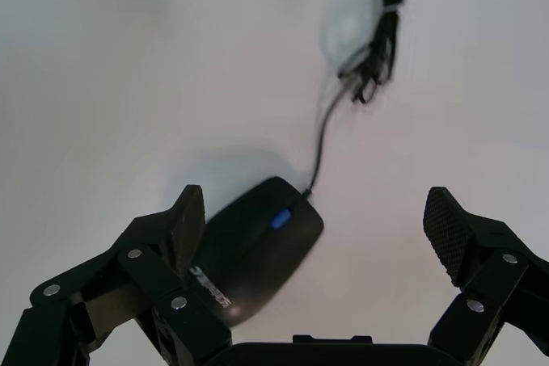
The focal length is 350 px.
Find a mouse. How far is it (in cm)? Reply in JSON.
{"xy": [263, 232], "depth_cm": 20.6}
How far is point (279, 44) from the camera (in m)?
0.269
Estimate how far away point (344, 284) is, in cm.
23.1
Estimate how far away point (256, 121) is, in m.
0.250
